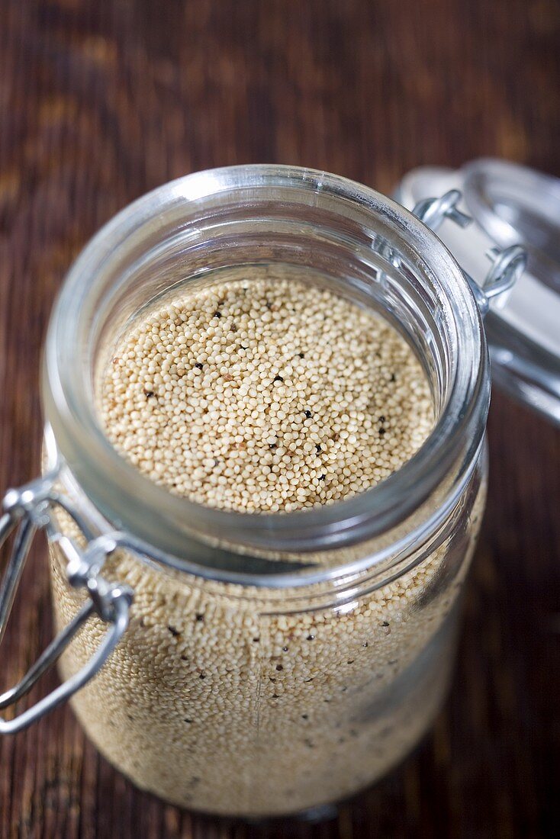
| depth reading for the jar rim at <234, 523> | 7.9 in |
| est. distance the jar rim at <234, 523> to point <336, 381> | 1.8 in |
| point <276, 306> distance to camera | 9.6 in |
| distance point <276, 306> to point <185, 344> | 0.7 in |
| distance from camera to point <336, 381> | 9.3 in |
